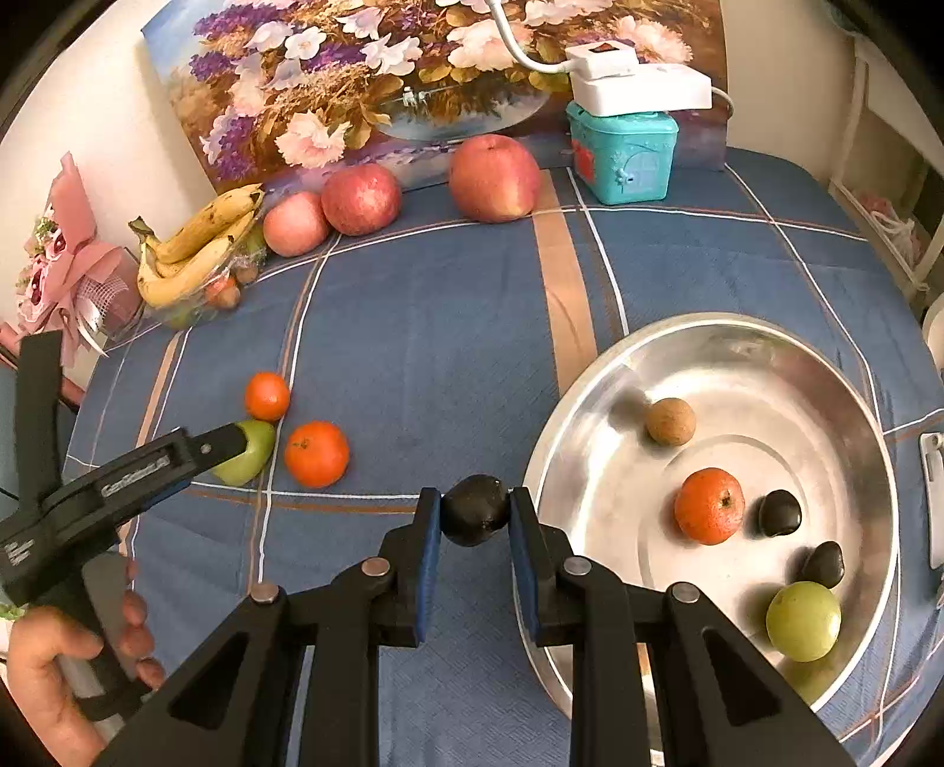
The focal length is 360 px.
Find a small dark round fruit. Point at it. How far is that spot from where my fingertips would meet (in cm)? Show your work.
Where the fingertips would meet: pixel (473, 504), depth ≈ 12.9 cm
Small dark round fruit: pixel (475, 510), depth ≈ 10.9 cm
Forward = object depth - fingertip depth = 10.9 - 12.9 = -2.0 cm
Right of the fingertips ≈ 0.0 cm
Down from the fingertips ≈ -0.4 cm
Total distance = sqrt(forward^2 + right^2 + down^2) = sqrt((-2.0)^2 + 0.0^2 + (-0.4)^2) = 2.0 cm
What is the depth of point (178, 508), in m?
0.226
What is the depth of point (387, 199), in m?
0.283
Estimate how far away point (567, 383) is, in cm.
19.6
